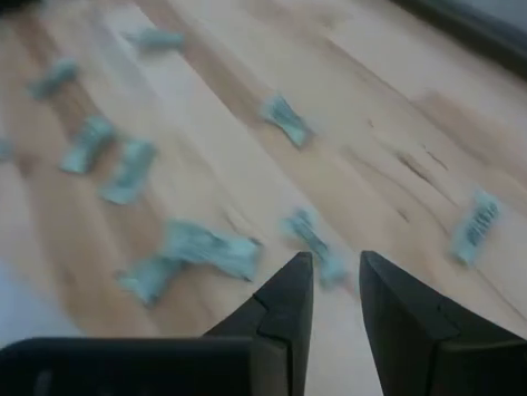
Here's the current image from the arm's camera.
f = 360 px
Measured left/right from the fingertips, the pale green sachet at (120, 190) sits 151 millimeters left.
The axial distance from the jaws to the pale green sachet at (120, 190) is 167 millimeters.
